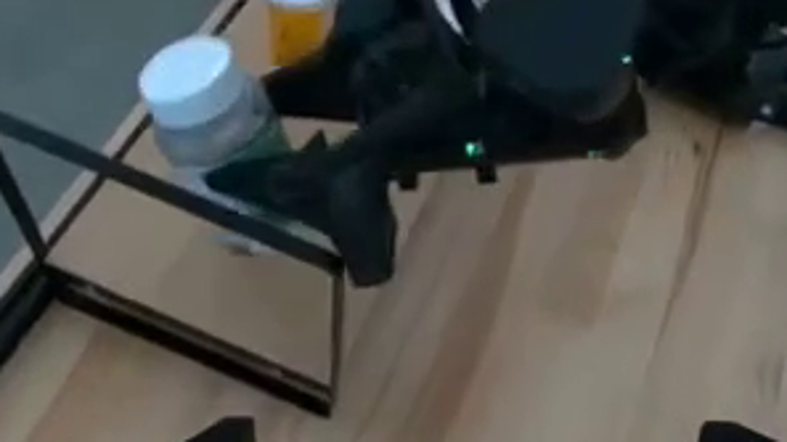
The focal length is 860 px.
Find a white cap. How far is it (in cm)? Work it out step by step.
Pixel: (192, 80)
Edges: (149, 105), (232, 58)
Apparent span = √((232 − 149)² + (105 − 58)²) = 95 px
Actual span ≈ 4.6 cm
Distance = focal length × actual span / apparent span = 860 × 4.6 / 95 = 41.6 cm
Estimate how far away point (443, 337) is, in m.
0.593
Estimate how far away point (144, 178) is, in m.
0.401
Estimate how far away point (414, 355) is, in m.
0.583
